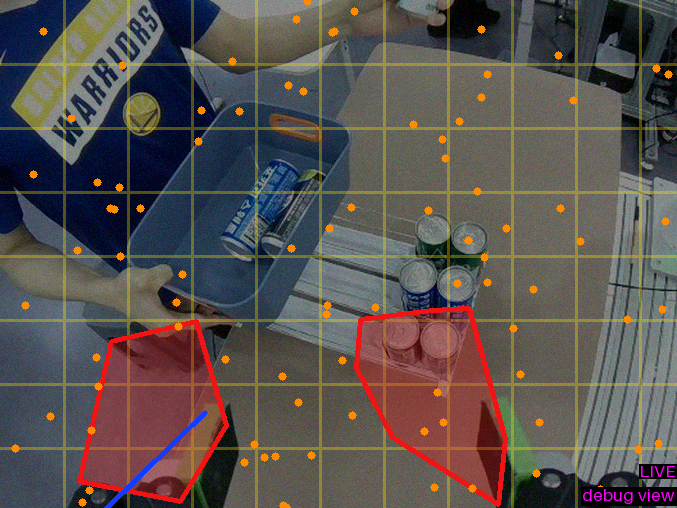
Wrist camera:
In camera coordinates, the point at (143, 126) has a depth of 61.1 cm.
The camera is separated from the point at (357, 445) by 65.9 cm.
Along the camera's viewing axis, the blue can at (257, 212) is 55.8 cm out.
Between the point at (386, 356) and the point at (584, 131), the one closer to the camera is the point at (386, 356).
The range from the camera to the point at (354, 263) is 78.9 cm.
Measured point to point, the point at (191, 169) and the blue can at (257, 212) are 11.9 cm apart.
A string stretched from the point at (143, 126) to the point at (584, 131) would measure 82.5 cm.
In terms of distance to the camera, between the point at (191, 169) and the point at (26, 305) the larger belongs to the point at (26, 305).
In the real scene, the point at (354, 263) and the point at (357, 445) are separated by 30.3 cm, point to point.
